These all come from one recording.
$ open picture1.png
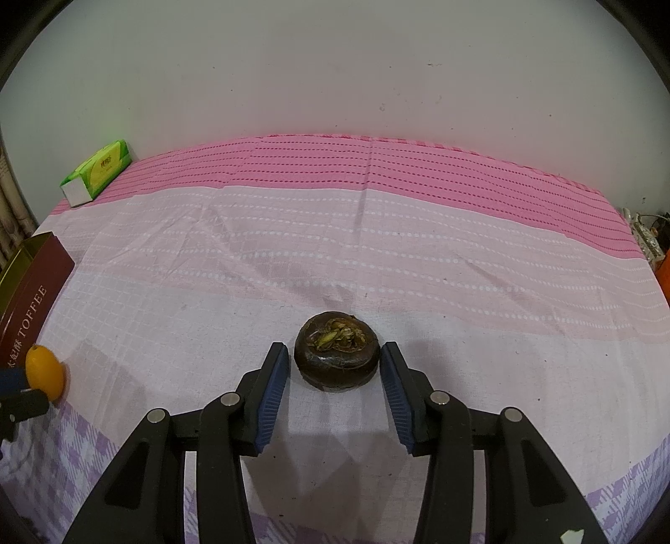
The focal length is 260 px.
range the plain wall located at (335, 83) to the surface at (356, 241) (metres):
0.241
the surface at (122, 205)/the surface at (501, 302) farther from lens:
surface at (122, 205)
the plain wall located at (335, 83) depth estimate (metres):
0.257
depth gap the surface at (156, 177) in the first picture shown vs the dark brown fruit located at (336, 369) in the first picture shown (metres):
0.173
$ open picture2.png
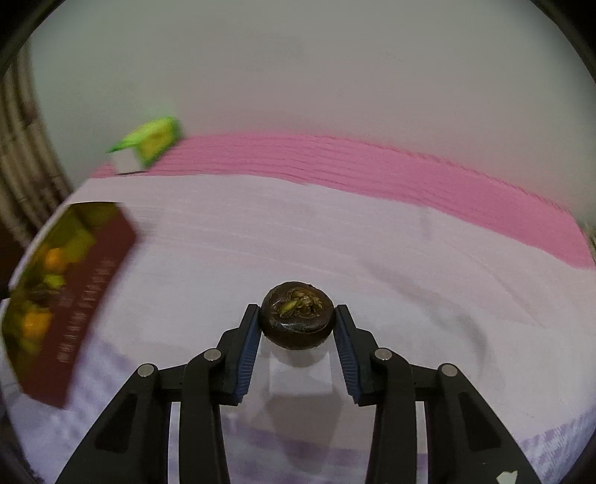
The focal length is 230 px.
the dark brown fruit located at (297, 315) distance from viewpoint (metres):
0.108
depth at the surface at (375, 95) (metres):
0.267
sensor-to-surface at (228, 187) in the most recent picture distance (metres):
0.263
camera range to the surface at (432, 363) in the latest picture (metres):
0.127
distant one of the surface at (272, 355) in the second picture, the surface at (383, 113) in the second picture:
surface at (383, 113) in the second picture
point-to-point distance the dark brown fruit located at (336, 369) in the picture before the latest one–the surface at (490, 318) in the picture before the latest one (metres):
0.098
